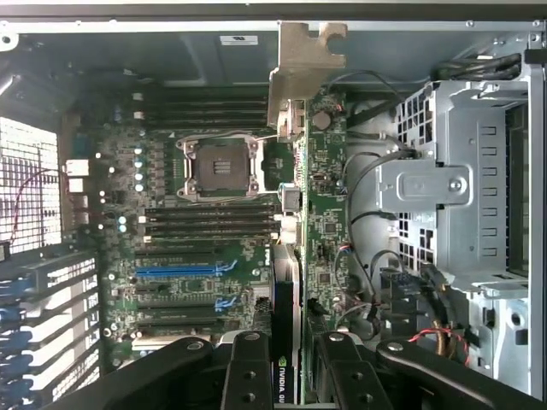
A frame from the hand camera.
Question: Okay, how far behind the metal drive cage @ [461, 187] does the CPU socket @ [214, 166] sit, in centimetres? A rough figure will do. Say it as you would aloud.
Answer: Seven centimetres

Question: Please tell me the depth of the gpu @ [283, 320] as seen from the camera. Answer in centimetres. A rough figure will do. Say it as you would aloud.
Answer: Thirteen centimetres

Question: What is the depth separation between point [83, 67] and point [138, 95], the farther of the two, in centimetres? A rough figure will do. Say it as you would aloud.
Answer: Five centimetres

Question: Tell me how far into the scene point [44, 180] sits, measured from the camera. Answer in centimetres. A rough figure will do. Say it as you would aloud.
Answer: Thirty-two centimetres

